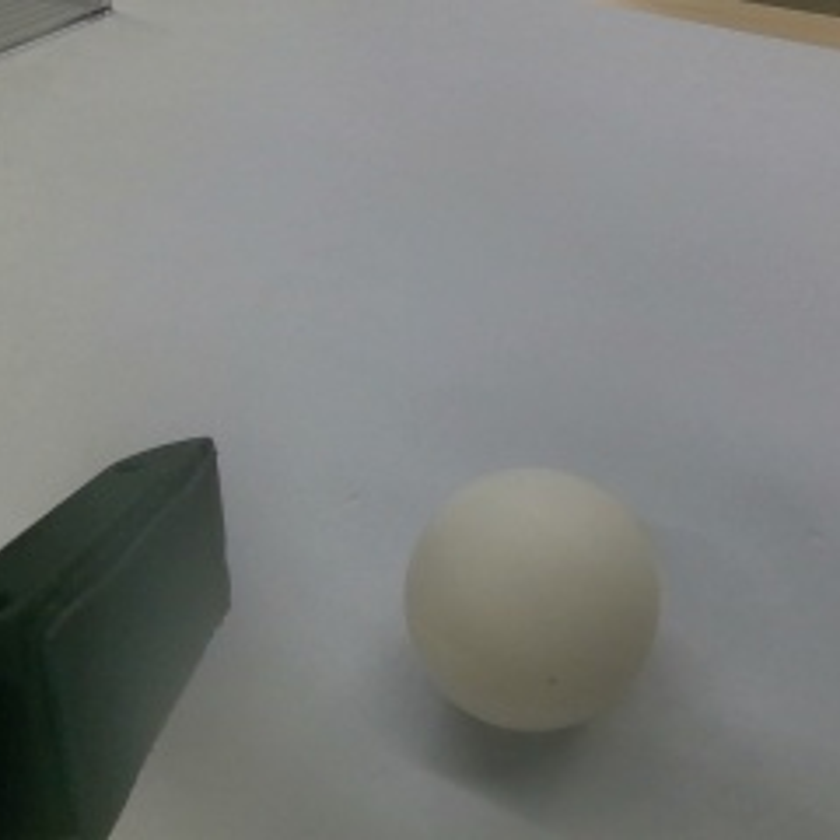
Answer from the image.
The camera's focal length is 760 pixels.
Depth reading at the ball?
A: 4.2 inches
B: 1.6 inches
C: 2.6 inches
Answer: A
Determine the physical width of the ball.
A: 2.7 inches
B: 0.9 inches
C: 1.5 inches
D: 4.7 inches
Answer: C
